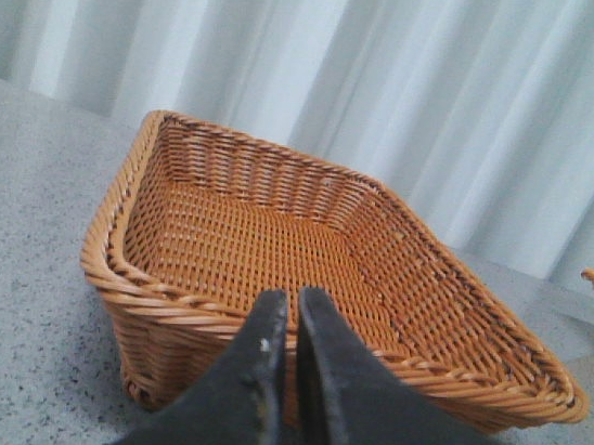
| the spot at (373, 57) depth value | 66 cm |
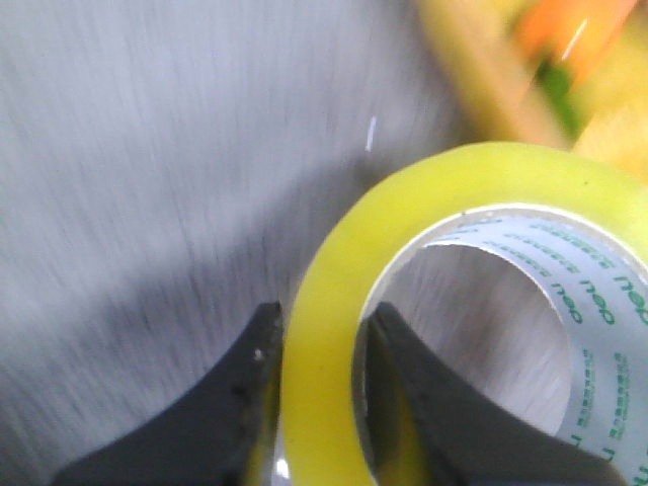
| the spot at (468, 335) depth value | 22 cm |
